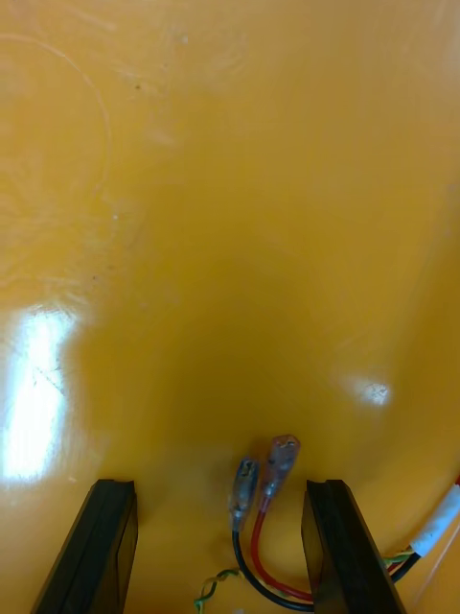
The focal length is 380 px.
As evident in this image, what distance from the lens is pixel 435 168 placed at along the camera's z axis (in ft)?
0.26

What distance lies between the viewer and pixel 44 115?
70mm

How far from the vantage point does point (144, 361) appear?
0.09 metres

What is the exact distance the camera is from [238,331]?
8.7 centimetres

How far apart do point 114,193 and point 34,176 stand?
15 millimetres

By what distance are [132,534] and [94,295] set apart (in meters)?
0.06

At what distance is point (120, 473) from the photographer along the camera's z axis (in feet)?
0.32

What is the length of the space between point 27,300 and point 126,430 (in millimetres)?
39

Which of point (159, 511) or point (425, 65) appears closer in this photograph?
point (425, 65)

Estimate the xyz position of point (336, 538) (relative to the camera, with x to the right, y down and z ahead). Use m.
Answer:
(0.025, 0.051, 0.082)

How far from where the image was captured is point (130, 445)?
0.09 m

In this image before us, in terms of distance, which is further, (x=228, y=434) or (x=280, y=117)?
(x=228, y=434)

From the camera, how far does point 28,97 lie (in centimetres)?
6.8

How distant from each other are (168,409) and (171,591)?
0.208ft

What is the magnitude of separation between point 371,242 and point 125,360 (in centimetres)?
6.1

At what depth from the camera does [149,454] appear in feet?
0.31

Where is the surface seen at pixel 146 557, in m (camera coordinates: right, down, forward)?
(-0.022, 0.072, 0.107)

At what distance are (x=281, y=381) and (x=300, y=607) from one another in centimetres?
7.8

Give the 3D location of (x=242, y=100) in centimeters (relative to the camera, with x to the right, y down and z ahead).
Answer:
(0.4, -3.9, 7.2)

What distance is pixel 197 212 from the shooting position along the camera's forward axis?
0.255 ft
